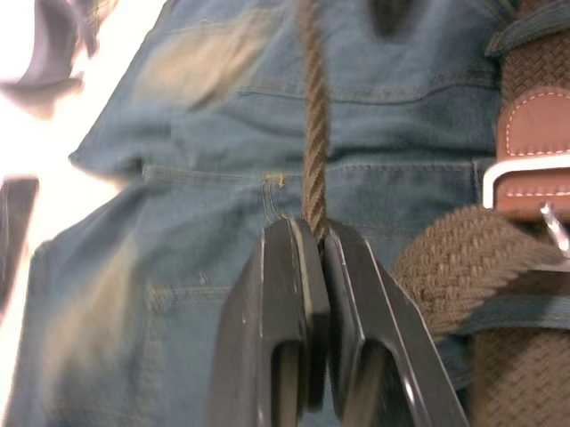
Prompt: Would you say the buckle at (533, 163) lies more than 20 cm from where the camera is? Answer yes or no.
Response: No

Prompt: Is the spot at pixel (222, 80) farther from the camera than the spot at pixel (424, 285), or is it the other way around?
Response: spot at pixel (222, 80)

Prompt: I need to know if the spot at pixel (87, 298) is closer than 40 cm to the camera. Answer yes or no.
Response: Yes

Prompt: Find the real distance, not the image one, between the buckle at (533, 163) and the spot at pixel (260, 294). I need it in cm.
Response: 10.5

